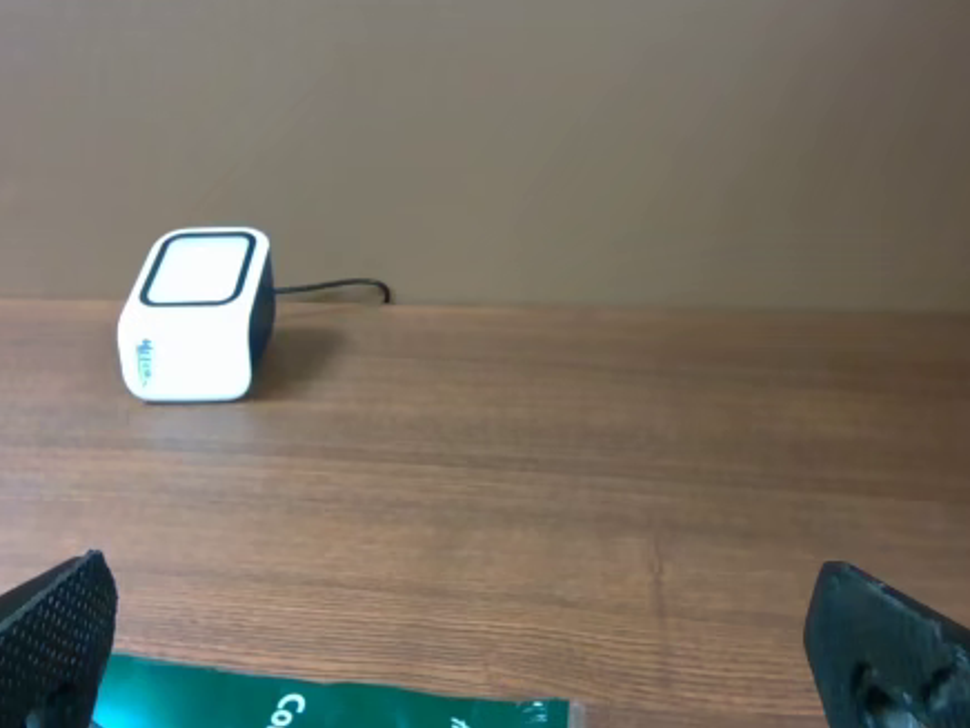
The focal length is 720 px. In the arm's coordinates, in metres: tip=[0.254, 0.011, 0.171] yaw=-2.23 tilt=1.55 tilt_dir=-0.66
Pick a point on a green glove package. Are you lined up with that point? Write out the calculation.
Green glove package: pixel (167, 697)
Where the gripper would land if it went straight down: below the picture
Error right in the picture ≈ -0.117 m
Error up in the picture ≈ 0.118 m
Picture right, in the arm's axes = (cos(yaw), sin(yaw)) = (cos(-2.23), sin(-2.23)) = (-0.612, -0.790)
Picture up, in the arm's axes = (-sin(yaw), cos(yaw)) = (0.790, -0.612)
Move = error right × picture right + error up × picture up = -0.117 × (-0.612, -0.790) + 0.118 × (0.790, -0.612) = (0.165, 0.020) m
Goal = tip + move = (0.254, 0.011) + (0.165, 0.020) = (0.419, 0.031) m
Length of the move = √(0.165² + 0.020²) = 0.166 m
Lined up (within 0.02 m)? 0.166 ≥ 0.02, so no
